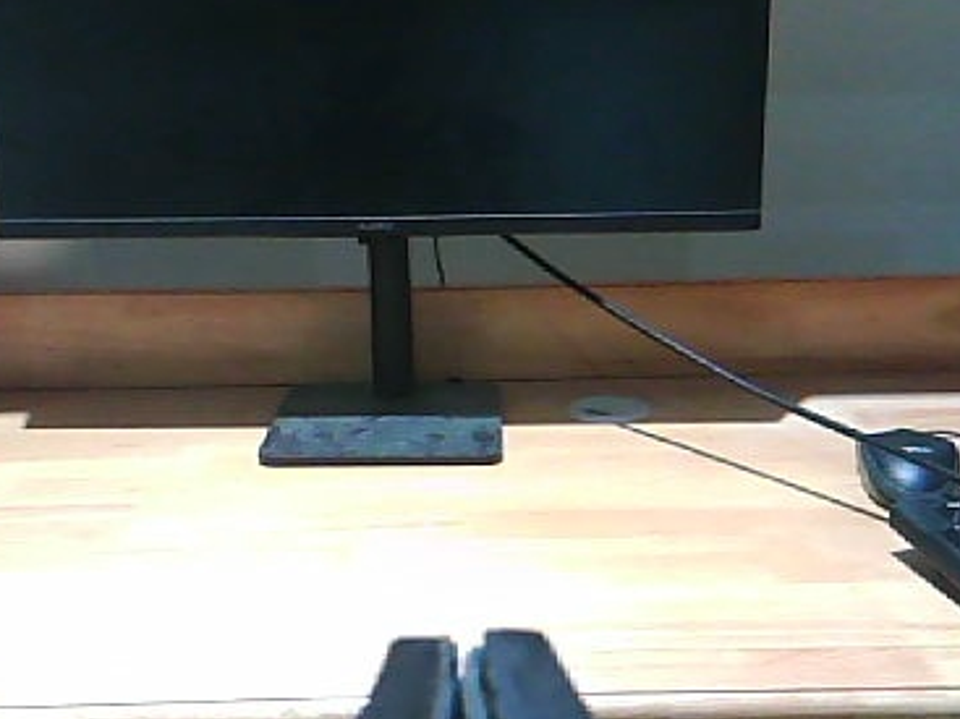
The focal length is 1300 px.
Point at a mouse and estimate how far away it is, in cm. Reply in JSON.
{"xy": [908, 461], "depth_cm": 82.4}
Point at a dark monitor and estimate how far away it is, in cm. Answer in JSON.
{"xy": [375, 14], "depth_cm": 87.6}
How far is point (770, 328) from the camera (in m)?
1.10
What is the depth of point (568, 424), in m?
0.99
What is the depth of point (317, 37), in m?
0.88
